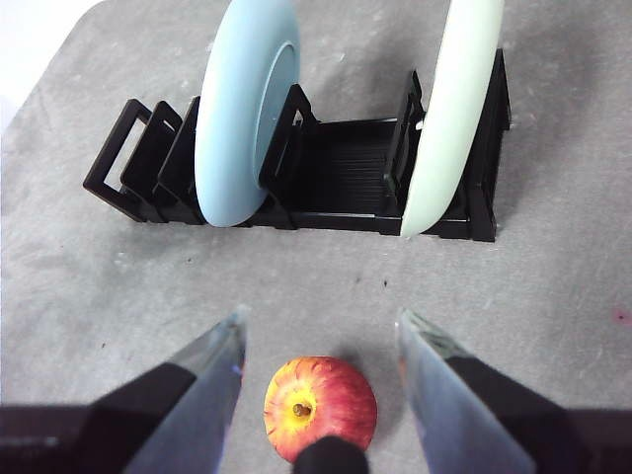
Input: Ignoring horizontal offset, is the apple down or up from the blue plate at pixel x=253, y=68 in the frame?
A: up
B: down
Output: B: down
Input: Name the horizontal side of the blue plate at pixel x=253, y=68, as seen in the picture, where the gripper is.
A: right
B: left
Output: A: right
